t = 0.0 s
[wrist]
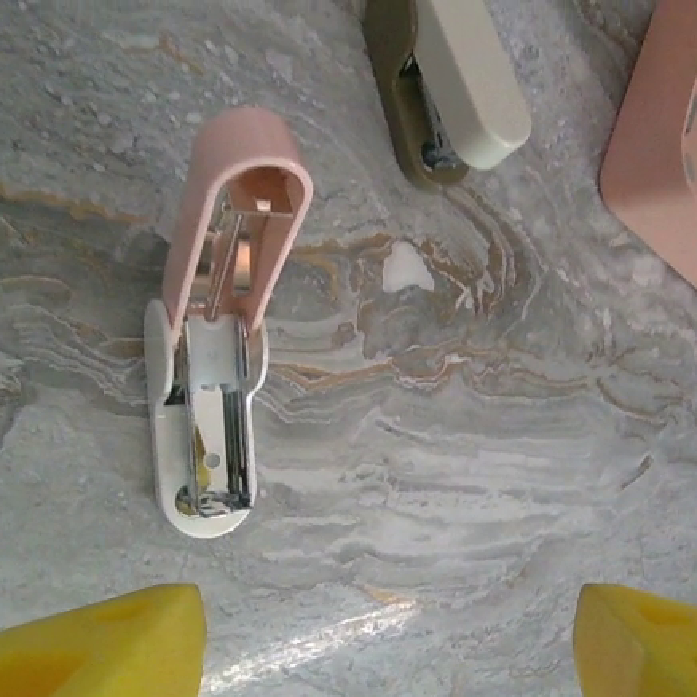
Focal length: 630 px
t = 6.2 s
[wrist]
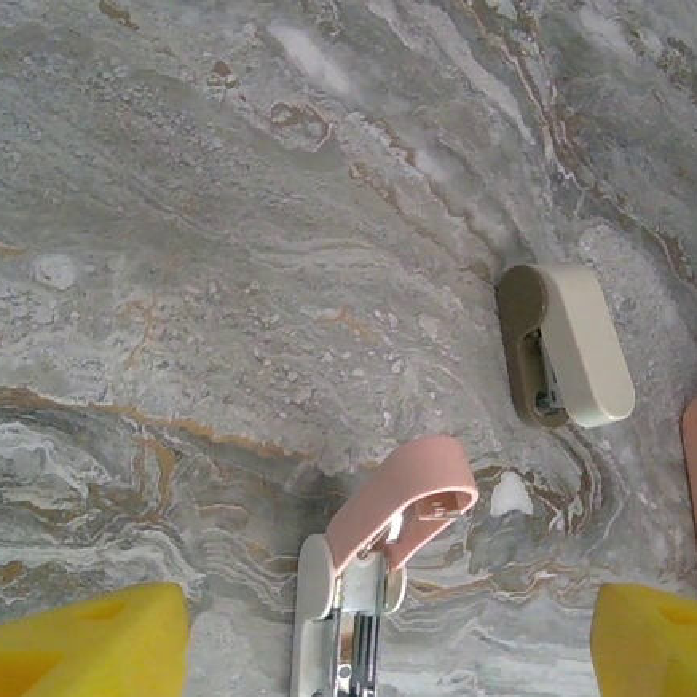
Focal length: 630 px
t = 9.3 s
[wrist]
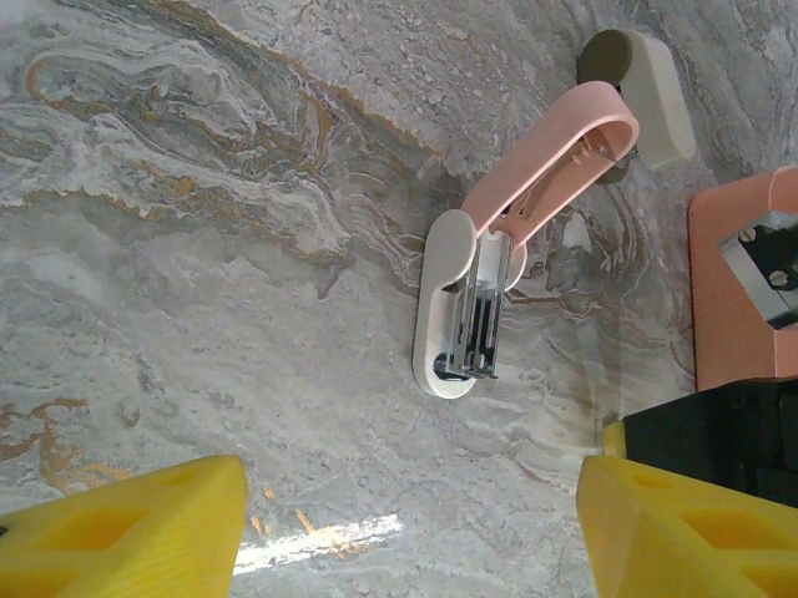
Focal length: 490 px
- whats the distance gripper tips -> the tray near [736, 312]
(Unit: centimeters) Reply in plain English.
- Straight-line range from the fingertips to the tray near [736, 312]: 25.8 cm.
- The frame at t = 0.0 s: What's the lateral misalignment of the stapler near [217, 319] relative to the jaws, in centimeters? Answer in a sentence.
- For the fingers to line up with the stapler near [217, 319], the hand should shift 4.5 cm to the left.
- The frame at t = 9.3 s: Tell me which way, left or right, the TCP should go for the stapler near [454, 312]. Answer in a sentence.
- To bring the tool in line with the stapler near [454, 312], nudge it right.
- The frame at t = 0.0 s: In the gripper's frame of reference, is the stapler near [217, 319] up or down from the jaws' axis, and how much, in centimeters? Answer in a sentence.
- In the wrist view, the vertical jog that puts the tool tip in line with the stapler near [217, 319] is 1.6 cm up.
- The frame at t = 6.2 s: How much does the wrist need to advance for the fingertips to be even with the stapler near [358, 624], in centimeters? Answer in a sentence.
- Along where the gripper points, the separation between its tips and the stapler near [358, 624] is 7.6 cm.
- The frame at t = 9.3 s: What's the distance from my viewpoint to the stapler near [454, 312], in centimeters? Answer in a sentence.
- The z-distance from the camera to the stapler near [454, 312] is 17.4 cm.
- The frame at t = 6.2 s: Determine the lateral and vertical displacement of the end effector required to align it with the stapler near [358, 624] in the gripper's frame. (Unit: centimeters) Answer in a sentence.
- Aiming the tool tip at the stapler near [358, 624] without moving forward requires 0.9 cm to the left and 8.1 cm down.
